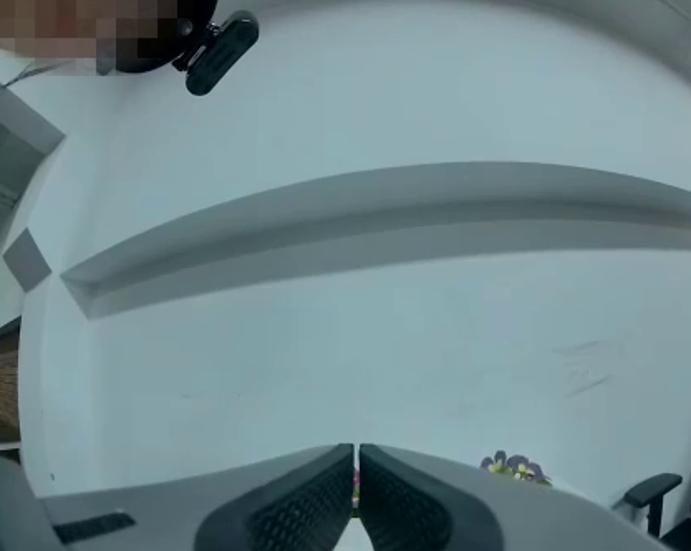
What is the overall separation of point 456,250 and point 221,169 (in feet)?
2.067

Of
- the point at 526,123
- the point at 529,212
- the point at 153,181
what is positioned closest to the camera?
the point at 526,123

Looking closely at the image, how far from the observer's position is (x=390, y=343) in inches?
21.66

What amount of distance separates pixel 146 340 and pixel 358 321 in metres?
0.680

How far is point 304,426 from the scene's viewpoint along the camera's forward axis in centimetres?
51.3

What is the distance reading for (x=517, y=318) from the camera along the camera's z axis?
0.521 m

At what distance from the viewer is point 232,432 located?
1.743ft

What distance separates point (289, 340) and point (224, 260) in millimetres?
316

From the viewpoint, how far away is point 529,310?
522mm

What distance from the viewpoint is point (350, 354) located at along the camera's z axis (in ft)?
1.822

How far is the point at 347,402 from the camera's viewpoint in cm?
51.8

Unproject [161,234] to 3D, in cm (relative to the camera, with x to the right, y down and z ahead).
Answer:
(-50.9, -13.1, 62.0)

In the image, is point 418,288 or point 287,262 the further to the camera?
point 287,262

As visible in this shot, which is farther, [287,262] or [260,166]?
[287,262]

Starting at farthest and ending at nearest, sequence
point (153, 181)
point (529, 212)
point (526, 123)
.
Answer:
point (153, 181)
point (529, 212)
point (526, 123)

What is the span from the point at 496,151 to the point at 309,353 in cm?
63.8

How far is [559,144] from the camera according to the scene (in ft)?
1.601

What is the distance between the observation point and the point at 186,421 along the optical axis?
559 millimetres

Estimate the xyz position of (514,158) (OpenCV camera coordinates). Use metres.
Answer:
(0.371, -0.278, 0.485)

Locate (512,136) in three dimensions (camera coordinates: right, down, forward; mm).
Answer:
(390, -349, 509)

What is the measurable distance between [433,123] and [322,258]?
0.430 m

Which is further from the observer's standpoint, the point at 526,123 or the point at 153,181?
the point at 153,181

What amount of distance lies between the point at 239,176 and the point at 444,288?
563 mm
